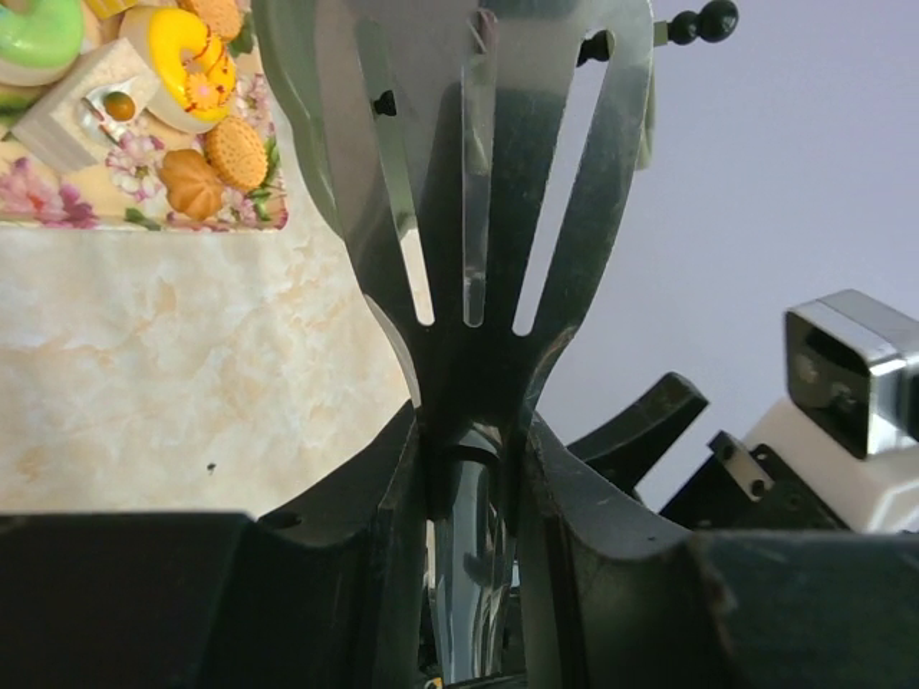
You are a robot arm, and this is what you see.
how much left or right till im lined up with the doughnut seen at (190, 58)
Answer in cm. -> 16.4 cm left
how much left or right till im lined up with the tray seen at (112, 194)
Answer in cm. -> 19.5 cm left
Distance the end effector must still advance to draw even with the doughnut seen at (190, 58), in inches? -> 9.9 in
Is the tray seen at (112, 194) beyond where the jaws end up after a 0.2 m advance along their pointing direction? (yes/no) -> no
